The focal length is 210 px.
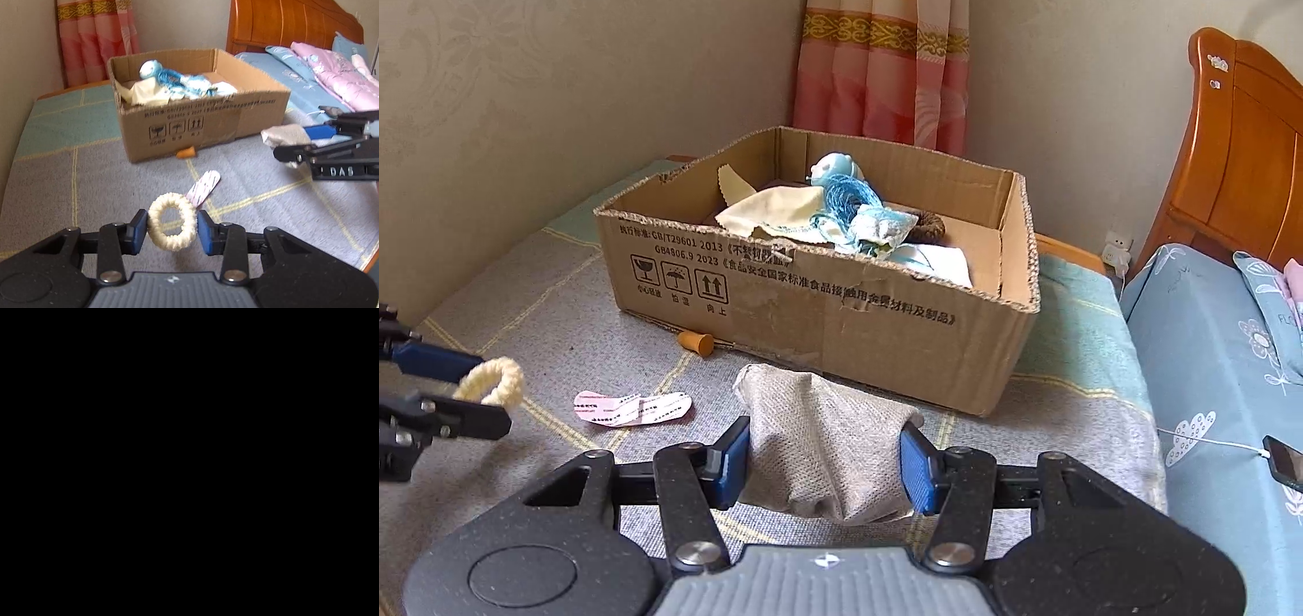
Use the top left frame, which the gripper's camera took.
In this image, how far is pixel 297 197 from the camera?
0.240m

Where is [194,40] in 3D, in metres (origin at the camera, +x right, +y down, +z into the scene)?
(0.043, -0.719, 1.208)

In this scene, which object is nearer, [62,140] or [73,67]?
[62,140]

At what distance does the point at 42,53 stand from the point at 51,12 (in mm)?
218

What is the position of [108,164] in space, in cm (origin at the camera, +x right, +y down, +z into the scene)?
(-10.3, 1.2, 25.7)

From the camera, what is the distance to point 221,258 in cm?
18.0

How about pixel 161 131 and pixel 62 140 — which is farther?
pixel 62 140

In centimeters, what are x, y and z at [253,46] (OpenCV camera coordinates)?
(40.7, -66.6, 115.0)

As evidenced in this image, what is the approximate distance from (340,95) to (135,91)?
95.9cm

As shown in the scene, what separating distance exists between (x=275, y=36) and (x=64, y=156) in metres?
1.385

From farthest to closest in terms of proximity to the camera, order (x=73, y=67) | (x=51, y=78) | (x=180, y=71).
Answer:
(x=73, y=67)
(x=51, y=78)
(x=180, y=71)

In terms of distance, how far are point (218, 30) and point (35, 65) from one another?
1.156 metres

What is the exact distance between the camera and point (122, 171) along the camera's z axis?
25.0cm

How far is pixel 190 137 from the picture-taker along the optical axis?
26.8 centimetres

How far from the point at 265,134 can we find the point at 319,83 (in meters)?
0.970

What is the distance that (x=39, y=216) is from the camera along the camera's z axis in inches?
7.39

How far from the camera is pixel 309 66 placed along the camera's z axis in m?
0.935

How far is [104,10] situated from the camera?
612 millimetres

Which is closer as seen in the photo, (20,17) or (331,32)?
(20,17)

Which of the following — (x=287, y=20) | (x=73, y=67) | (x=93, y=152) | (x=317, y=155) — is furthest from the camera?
(x=287, y=20)

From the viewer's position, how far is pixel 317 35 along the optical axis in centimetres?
122.0

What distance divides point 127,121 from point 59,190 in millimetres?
120

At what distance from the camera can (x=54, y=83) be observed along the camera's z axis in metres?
0.568
